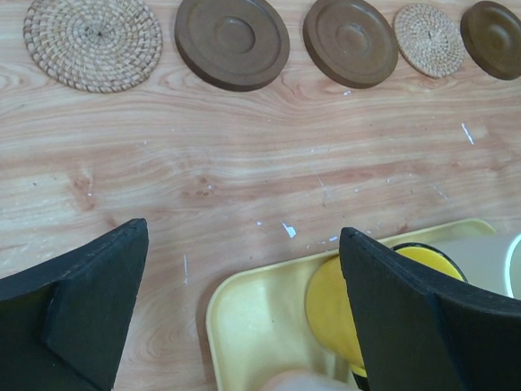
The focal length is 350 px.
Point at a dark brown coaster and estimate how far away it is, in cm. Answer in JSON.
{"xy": [231, 37], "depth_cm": 32.5}
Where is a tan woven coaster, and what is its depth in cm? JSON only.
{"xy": [93, 37], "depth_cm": 28.9}
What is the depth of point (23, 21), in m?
0.280
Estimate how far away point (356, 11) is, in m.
0.378
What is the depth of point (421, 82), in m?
0.392
